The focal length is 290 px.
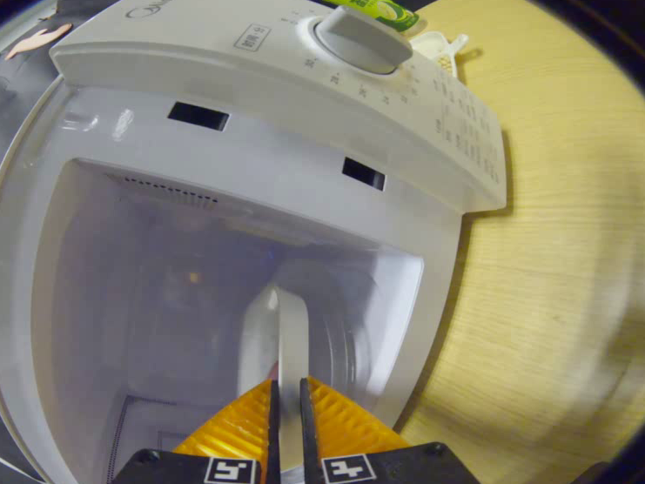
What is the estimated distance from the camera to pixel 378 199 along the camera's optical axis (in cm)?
14.6

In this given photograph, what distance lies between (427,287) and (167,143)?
167 mm

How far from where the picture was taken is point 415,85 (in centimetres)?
11.1

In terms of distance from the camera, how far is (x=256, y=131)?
114 millimetres

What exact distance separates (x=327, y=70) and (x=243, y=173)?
6.2cm

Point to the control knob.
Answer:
(359, 37)

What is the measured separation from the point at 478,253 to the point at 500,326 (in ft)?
0.193

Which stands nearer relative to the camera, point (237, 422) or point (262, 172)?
point (237, 422)

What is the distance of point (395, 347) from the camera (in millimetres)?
158

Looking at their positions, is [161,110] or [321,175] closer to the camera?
[161,110]

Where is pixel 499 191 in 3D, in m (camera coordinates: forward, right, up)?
(0.146, 0.112, 0.039)

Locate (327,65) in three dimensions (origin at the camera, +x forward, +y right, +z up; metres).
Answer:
(0.090, 0.006, 0.081)

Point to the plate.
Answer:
(283,335)

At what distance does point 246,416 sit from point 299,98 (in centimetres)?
14.3

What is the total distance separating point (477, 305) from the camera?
15.2 cm

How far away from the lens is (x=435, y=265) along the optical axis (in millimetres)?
168

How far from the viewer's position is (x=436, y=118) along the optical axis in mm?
118

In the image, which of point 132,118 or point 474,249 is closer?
point 132,118

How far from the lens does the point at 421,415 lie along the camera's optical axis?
5.96 inches
